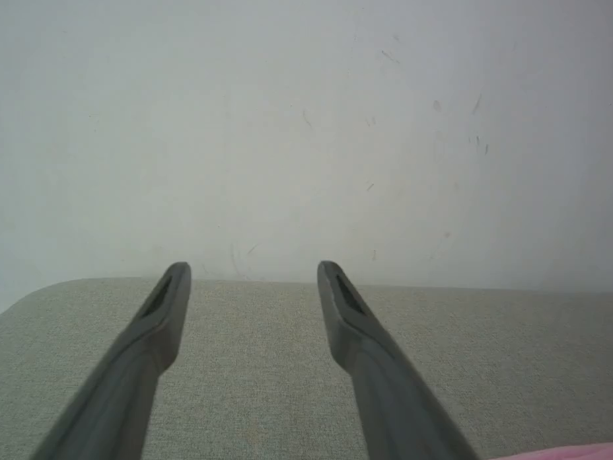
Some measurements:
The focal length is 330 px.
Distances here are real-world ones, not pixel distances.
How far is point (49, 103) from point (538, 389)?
Around 0.719 m, point to point.
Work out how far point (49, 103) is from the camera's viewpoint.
The camera is 0.460 m from point (49, 103).
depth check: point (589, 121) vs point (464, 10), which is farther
Looks like point (589, 121).
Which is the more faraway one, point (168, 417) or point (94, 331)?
My answer is point (94, 331).
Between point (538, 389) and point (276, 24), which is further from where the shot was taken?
That would be point (276, 24).
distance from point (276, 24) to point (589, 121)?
Just about 0.520 m.
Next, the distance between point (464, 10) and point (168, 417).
It comes to 0.609 m.
